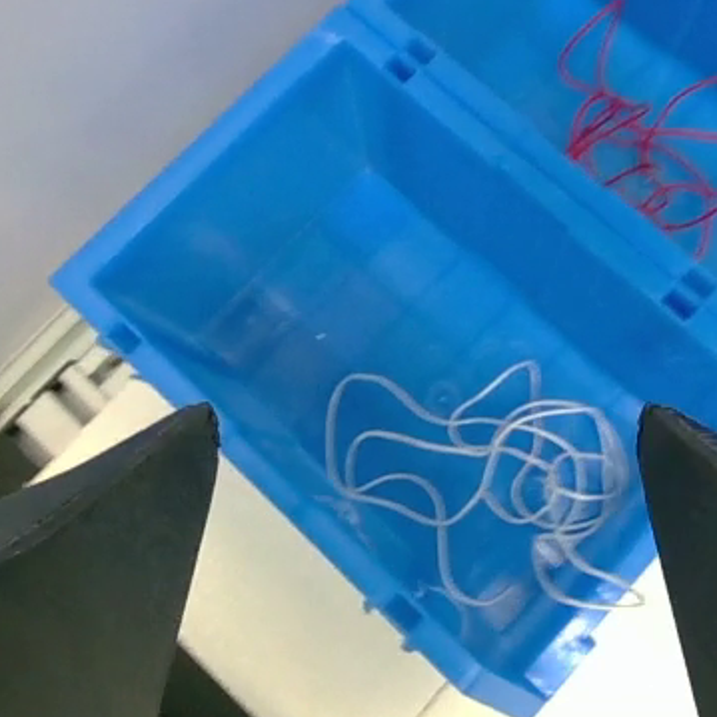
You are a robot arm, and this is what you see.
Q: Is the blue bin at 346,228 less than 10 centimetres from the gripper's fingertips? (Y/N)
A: N
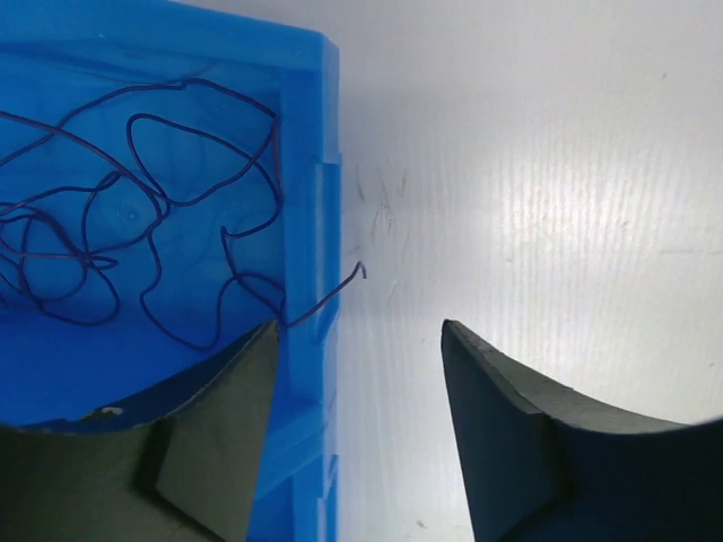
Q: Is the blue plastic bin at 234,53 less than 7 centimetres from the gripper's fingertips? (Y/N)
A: N
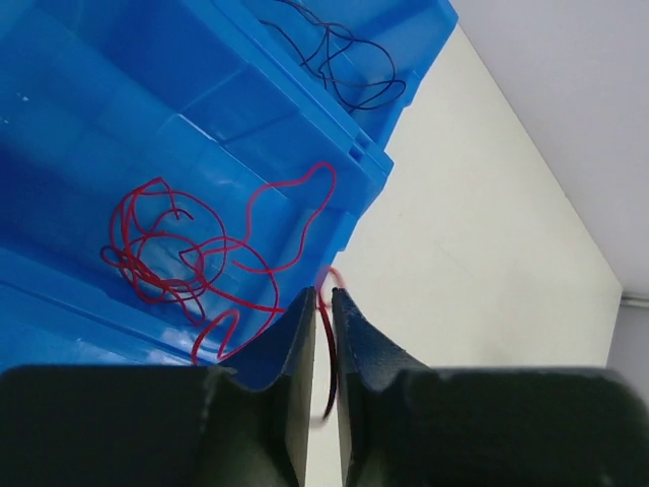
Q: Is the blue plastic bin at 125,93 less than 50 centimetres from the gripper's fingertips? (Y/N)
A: Y
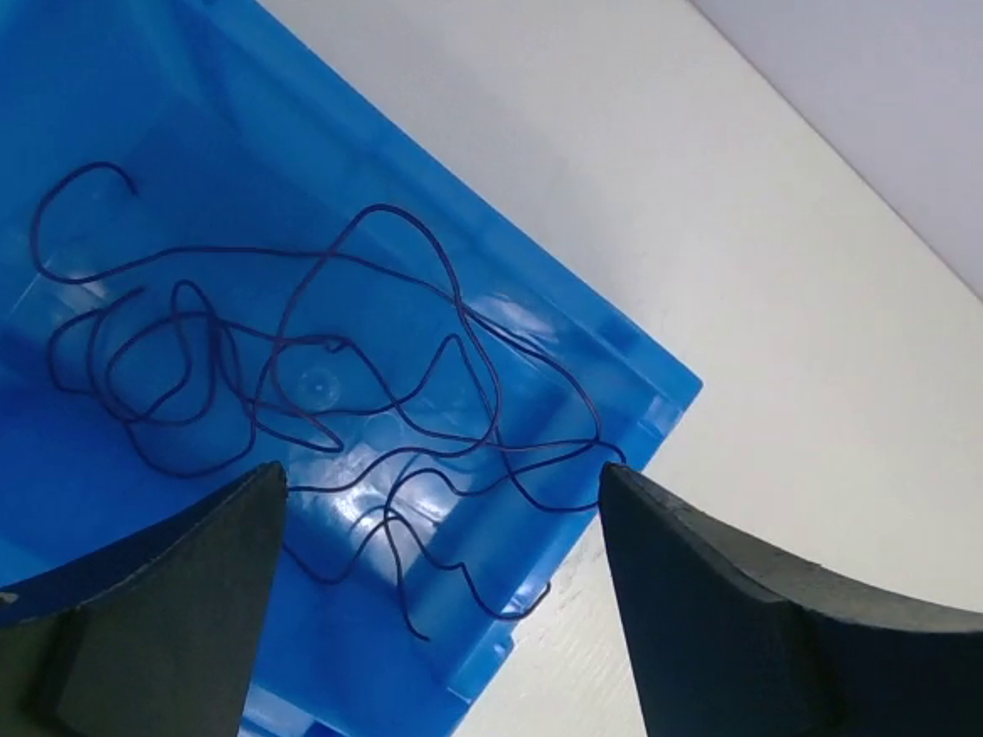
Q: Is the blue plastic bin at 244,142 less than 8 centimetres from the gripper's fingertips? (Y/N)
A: N
